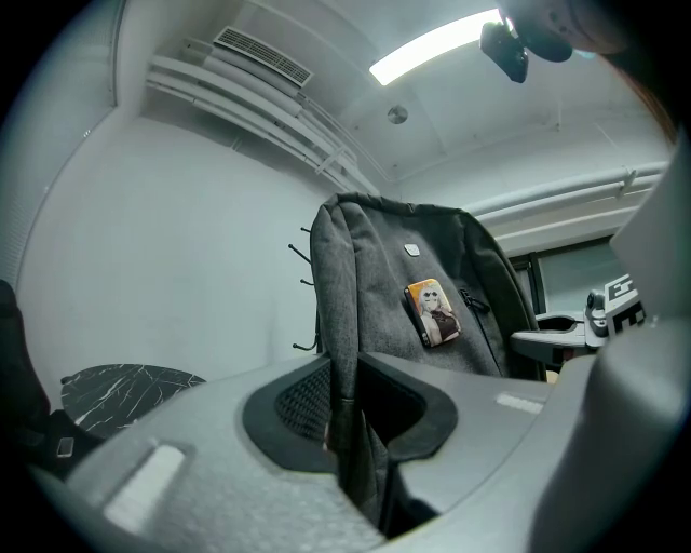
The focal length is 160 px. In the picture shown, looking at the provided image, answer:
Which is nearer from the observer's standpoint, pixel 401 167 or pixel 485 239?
pixel 485 239

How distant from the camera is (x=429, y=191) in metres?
1.824

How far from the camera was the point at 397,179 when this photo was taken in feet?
7.205

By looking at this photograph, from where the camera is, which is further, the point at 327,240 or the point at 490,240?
the point at 490,240

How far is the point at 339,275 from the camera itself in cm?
12.0

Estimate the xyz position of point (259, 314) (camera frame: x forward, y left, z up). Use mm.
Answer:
(1231, 708, -333)

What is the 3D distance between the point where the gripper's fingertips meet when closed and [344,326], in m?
0.021

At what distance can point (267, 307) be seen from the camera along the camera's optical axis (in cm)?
129.0

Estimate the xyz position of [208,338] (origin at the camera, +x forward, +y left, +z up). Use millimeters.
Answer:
(919, 977, -459)

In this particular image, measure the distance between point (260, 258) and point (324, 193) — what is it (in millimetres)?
1246

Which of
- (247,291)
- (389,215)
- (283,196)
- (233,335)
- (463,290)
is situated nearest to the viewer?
(463,290)

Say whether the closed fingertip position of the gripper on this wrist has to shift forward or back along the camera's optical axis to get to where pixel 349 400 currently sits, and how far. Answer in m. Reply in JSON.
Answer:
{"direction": "back", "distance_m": 0.026}

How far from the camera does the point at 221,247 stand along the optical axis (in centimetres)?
108.5

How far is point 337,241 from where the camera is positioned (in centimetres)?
13.8

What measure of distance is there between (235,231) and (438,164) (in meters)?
2.550

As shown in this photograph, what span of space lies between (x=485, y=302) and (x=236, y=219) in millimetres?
1581

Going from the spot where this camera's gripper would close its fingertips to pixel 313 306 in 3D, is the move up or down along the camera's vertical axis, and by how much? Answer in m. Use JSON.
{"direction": "down", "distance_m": 0.274}

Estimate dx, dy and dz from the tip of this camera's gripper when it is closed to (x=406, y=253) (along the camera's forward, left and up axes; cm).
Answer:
(7.4, -6.4, 7.8)

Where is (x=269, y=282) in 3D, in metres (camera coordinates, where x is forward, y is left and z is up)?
(1.341, 0.663, -0.069)

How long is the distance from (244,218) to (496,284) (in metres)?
1.597

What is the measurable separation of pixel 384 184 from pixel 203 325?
2.656 m

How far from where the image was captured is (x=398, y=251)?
18.2 centimetres

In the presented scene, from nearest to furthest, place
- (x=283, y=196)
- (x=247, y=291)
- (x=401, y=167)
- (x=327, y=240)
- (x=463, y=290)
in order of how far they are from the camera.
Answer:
(x=327, y=240)
(x=463, y=290)
(x=247, y=291)
(x=283, y=196)
(x=401, y=167)

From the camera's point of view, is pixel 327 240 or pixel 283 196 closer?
pixel 327 240

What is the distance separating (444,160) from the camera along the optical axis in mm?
1757

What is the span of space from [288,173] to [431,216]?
1.933 meters

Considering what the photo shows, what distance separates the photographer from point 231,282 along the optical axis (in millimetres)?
1111
